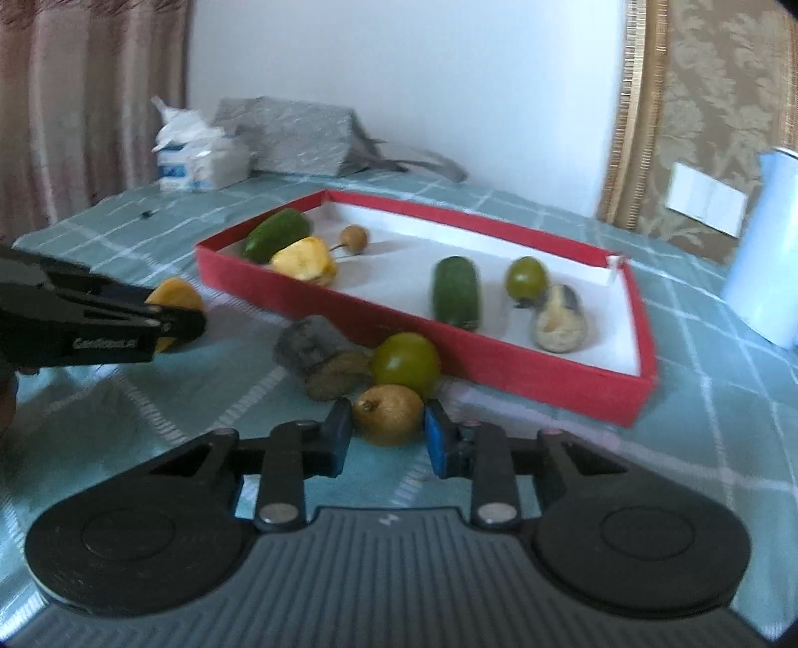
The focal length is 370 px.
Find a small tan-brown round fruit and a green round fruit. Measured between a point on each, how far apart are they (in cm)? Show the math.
Small tan-brown round fruit: at (389, 412), depth ≈ 13.3 cm
Green round fruit: at (408, 361), depth ≈ 17.3 cm
Offset in the image plane ≈ 1.7 cm
Depth offset = 17.3 − 13.3 = 4.0 cm
Distance = √(offset in the image plane² + depth offset²) = √(1.7² + 4.0²) = 4.3 cm
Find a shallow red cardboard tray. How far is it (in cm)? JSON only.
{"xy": [597, 392], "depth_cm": 16.8}
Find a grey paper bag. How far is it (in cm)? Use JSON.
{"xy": [308, 138], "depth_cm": 54.8}
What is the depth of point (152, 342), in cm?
15.0
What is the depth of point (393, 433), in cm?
13.3
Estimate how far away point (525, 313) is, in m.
0.264
